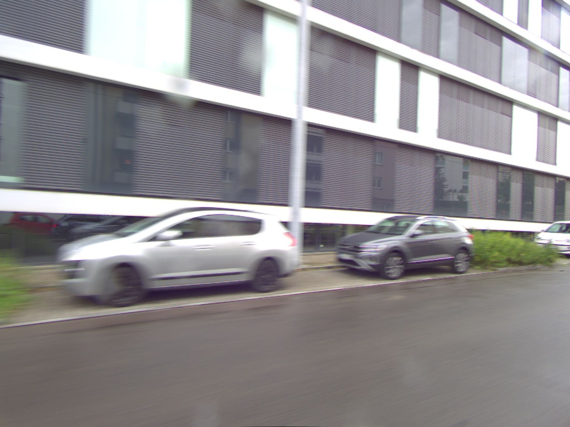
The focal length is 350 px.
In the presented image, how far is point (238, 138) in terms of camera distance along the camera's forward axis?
11947mm

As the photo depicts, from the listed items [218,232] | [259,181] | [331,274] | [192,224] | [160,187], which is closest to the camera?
[218,232]

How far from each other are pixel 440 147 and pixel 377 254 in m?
10.8

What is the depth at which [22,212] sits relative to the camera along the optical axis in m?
9.04

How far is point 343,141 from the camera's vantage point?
14317mm

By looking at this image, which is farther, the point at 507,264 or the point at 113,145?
the point at 507,264

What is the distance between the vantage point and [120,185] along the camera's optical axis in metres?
10.1

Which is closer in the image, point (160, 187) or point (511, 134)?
point (160, 187)

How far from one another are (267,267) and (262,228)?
74 centimetres

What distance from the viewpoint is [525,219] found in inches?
829

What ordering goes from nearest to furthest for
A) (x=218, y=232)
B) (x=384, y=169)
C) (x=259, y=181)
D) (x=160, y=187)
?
1. (x=218, y=232)
2. (x=160, y=187)
3. (x=259, y=181)
4. (x=384, y=169)

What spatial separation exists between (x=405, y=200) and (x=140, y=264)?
13.2 m

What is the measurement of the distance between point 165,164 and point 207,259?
5485mm

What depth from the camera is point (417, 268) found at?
32.7 ft

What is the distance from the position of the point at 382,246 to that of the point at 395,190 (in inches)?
319

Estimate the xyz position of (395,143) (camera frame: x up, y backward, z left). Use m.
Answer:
(3.01, -15.83, -4.95)

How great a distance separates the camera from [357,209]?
14287 mm

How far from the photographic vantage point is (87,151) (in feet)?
31.8

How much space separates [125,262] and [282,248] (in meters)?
2.93

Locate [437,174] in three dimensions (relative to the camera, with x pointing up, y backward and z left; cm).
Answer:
(185, -1730, -749)

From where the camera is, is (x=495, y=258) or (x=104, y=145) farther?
(x=495, y=258)

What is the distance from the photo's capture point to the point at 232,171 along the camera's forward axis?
11828mm

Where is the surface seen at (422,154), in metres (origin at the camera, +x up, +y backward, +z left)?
(2.69, -16.75, -6.54)
